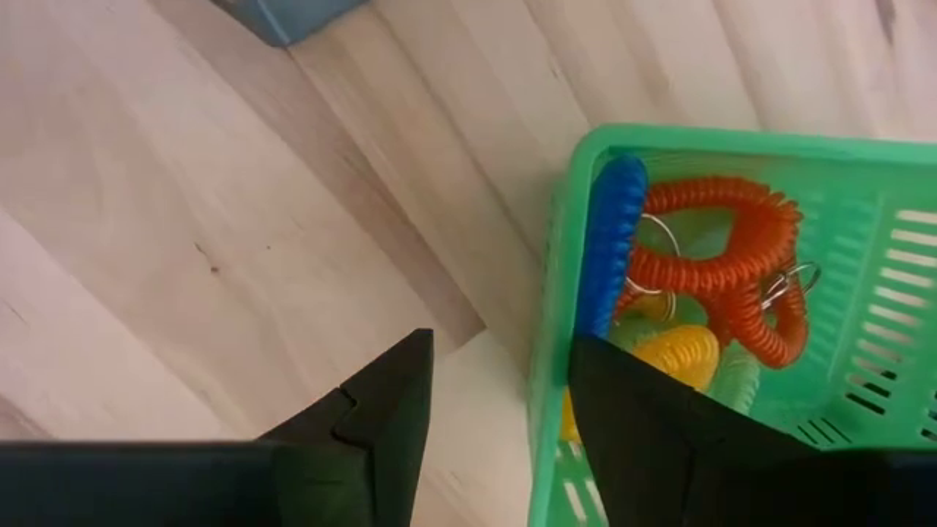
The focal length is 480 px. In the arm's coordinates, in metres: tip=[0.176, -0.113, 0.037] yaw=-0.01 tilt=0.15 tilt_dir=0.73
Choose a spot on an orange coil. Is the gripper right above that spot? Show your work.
Orange coil: at (732, 264)
Going straight down, the gripper lands at: (476, 283)
Error right in the image ≈ 0.067 m
Error up in the image ≈ 0.014 m
Image right, in the arm's axes = (cos(yaw), sin(yaw)) = (cos(-0.01), sin(-0.01)) = (1.000, -0.010)
Image up, in the arm's axes = (-sin(yaw), cos(yaw)) = (0.010, 1.000)
Move = error right · image right + error up · image up = 0.067 · (1.000, -0.010) + 0.014 · (0.010, 1.000) = (0.067, 0.013) m
Goal = tip + move = (0.176, -0.113) + (0.067, 0.013) = (0.243, -0.100) m
Length of the move = √(0.067² + 0.013²) = 0.068 m
Lined up (within 0.02 m)? 0.068 ≥ 0.02, so no
